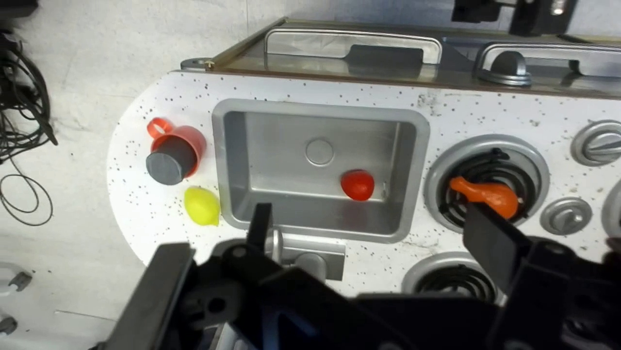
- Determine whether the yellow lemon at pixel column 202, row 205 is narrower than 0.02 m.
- No
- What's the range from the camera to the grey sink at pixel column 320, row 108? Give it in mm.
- 393 mm
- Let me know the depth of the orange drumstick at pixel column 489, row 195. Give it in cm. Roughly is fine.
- 37 cm
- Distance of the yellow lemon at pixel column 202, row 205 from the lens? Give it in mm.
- 456 mm
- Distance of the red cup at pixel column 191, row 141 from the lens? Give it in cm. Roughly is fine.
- 42 cm
